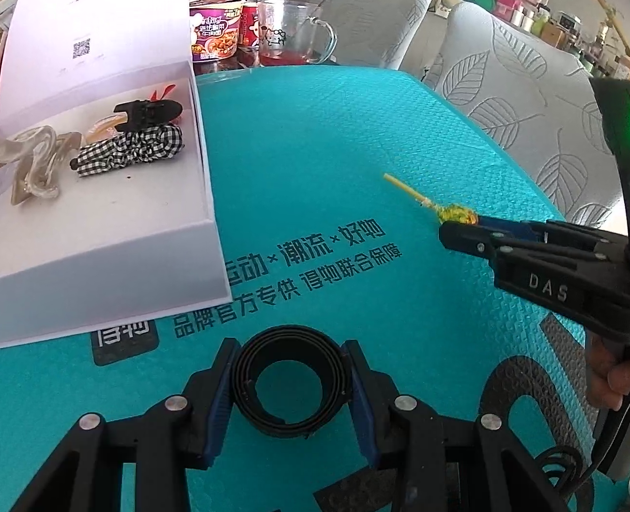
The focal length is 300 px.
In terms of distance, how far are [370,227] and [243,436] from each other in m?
0.138

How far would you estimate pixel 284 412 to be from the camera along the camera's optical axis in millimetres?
114

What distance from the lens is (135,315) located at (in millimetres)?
123

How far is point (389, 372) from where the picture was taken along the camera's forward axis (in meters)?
0.131

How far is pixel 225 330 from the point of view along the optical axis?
13.2 centimetres

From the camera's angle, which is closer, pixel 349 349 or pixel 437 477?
pixel 437 477

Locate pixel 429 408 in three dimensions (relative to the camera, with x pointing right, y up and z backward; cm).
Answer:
(3.4, -4.3, -7.3)

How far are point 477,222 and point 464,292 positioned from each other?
0.167 ft

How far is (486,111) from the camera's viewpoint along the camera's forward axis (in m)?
0.389

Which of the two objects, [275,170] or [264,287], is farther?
[275,170]

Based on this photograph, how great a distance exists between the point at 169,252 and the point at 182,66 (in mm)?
213

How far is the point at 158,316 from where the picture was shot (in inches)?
5.05

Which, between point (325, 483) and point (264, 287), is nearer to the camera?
point (325, 483)

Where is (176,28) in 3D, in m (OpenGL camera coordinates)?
(-0.121, 0.215, -0.194)

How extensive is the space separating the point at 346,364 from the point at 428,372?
0.061 meters

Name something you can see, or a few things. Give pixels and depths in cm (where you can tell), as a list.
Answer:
- pale twisted clip [32, 164]
- coiled black band [286, 380]
- checked fabric scrunchie [134, 152]: 17.8 cm

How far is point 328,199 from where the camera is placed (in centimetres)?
19.5

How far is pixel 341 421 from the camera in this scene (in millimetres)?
115
